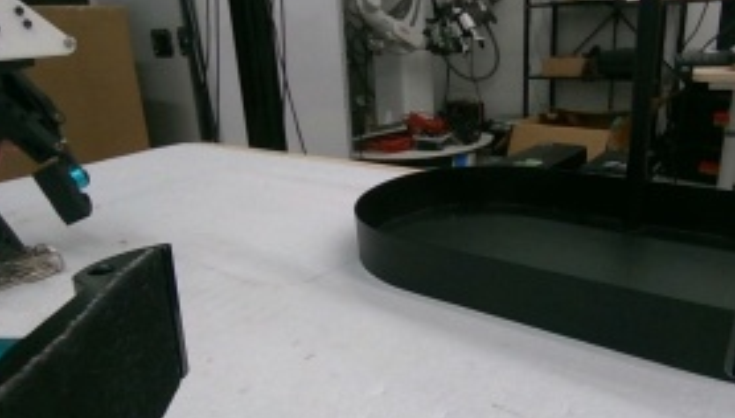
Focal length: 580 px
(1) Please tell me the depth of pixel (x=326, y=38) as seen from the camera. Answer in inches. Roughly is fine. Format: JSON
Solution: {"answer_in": 107}
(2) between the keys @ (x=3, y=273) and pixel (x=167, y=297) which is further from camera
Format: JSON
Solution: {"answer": "keys @ (x=3, y=273)"}
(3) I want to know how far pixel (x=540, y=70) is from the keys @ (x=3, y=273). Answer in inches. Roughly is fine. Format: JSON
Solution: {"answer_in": 123}
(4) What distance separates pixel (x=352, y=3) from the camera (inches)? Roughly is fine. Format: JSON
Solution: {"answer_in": 114}
